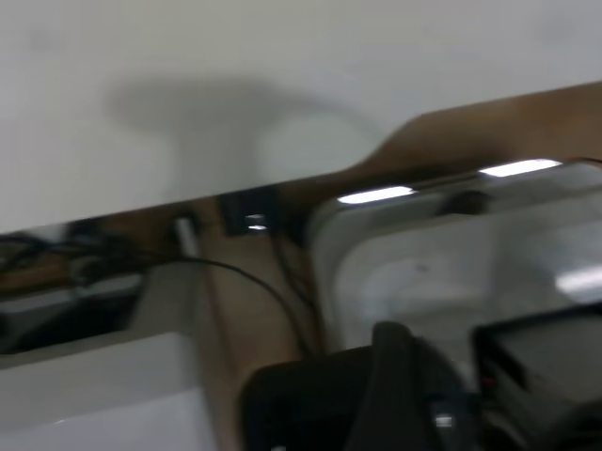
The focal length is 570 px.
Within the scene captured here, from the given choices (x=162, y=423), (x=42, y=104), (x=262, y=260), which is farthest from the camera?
(x=262, y=260)

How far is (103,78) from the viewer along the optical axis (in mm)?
316

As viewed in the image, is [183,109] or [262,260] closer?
[183,109]

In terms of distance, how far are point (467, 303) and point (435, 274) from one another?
6.4 cm

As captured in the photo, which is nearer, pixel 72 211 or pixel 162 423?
pixel 72 211

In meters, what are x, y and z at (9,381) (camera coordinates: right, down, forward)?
(-0.374, 0.187, 0.731)

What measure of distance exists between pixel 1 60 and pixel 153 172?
0.096 metres

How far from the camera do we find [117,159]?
12.91 inches

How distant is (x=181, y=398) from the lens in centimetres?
77.1

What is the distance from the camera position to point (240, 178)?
0.340 m

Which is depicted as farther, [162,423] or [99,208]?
[162,423]

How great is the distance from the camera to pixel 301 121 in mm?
336

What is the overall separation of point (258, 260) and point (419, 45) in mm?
862

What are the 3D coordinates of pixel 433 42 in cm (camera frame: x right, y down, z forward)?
(7.3, -11.0, 33.6)

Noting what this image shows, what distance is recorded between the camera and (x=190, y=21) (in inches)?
12.38

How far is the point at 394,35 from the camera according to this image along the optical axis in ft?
1.087

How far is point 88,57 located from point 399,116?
176 mm

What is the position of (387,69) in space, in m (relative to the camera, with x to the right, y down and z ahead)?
(0.046, -0.095, 0.336)

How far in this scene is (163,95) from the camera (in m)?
0.323

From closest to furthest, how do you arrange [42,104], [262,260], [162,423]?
[42,104] < [162,423] < [262,260]

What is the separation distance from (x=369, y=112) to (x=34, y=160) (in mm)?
191

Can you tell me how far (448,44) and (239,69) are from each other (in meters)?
0.122

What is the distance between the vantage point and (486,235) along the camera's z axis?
30.68 inches
